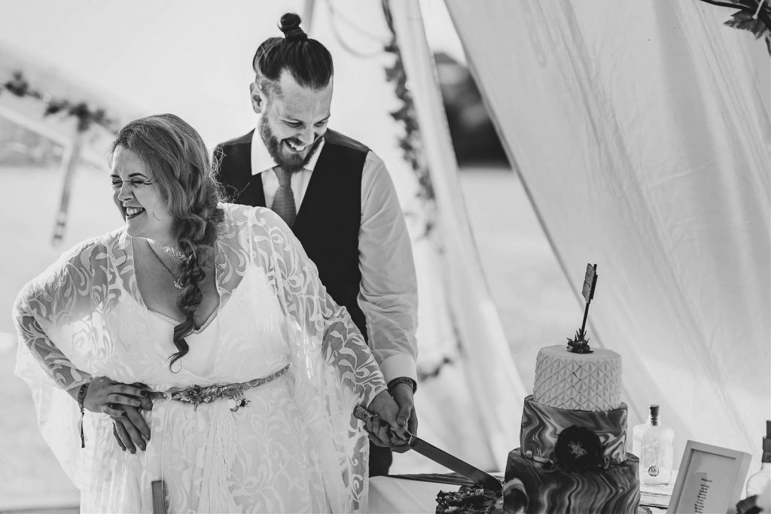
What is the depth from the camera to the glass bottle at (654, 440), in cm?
392.1
